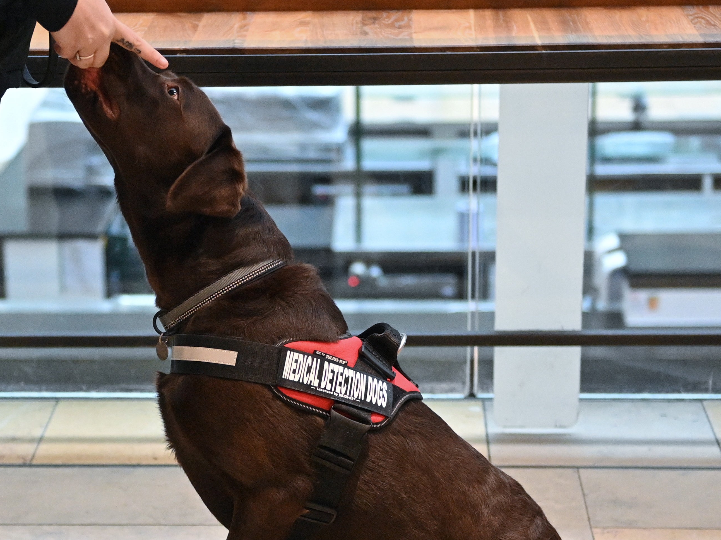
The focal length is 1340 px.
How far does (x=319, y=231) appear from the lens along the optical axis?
24.7 feet

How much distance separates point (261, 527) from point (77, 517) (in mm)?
1087

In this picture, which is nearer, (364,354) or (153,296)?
(364,354)

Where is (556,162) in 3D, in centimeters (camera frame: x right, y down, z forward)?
(53, -29, 367)

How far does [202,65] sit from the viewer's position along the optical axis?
9.19 feet

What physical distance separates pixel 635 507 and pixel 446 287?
322 centimetres

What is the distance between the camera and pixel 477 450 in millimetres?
2940

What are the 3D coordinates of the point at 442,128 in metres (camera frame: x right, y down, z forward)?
(0.44, -0.76, 7.30)

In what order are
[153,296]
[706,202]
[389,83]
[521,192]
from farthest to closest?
[706,202], [153,296], [521,192], [389,83]

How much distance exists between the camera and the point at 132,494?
3.25m

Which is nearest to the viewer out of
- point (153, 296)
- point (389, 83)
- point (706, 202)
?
point (389, 83)

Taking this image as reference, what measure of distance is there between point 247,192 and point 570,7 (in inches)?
50.6

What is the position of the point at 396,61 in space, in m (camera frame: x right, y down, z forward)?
(0.07, -0.43, 2.81)

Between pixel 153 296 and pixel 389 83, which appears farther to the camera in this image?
pixel 153 296

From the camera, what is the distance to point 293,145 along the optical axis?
7.45 meters

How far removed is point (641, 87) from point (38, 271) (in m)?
3.28

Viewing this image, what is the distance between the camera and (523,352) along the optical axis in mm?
3744

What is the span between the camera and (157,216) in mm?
2244

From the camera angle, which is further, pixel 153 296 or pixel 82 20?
pixel 153 296

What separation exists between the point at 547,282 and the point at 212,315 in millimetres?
1709

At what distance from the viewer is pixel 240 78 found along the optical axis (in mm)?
2840

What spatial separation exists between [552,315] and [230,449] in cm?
179

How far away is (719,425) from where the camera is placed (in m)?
3.73
